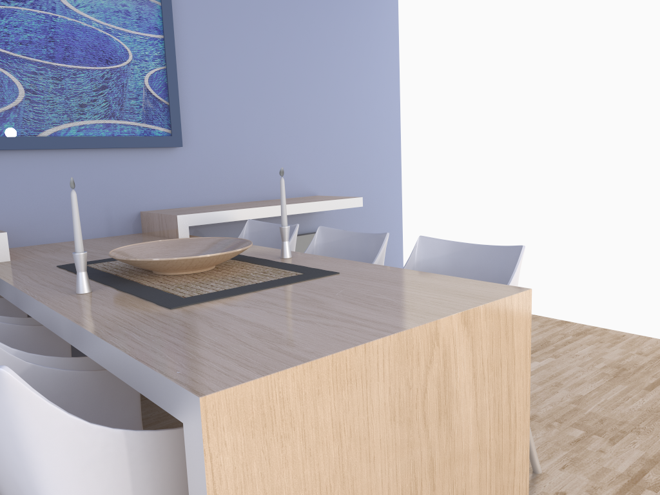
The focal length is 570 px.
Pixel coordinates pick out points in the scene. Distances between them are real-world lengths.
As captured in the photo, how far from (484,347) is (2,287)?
5.38 ft

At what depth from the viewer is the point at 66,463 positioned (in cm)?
95

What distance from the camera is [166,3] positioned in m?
3.14

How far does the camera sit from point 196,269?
194 centimetres

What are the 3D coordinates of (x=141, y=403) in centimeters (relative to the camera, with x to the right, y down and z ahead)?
(-88, 73, 266)

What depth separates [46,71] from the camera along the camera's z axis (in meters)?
2.79

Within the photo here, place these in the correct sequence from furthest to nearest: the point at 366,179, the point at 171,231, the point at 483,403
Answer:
the point at 366,179 > the point at 171,231 > the point at 483,403

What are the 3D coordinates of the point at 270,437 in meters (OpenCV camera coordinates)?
(-0.11, 0.34, 1.02)

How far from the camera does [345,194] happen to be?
4.23 meters

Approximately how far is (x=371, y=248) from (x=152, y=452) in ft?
4.90

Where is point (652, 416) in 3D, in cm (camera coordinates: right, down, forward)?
(132, 69, 234)

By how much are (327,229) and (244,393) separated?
5.40 feet

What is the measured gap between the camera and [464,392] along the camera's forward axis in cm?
139

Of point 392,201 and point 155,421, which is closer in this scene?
point 155,421

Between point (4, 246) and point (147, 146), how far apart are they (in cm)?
100

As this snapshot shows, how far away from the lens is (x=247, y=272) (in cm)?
193

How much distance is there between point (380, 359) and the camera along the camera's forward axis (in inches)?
46.7

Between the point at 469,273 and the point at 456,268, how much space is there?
54mm

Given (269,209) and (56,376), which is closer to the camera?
(56,376)

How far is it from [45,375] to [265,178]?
2.56 metres

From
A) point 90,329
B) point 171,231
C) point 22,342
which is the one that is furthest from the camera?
point 171,231

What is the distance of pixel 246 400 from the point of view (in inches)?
38.4

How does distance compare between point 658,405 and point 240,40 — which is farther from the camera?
point 240,40
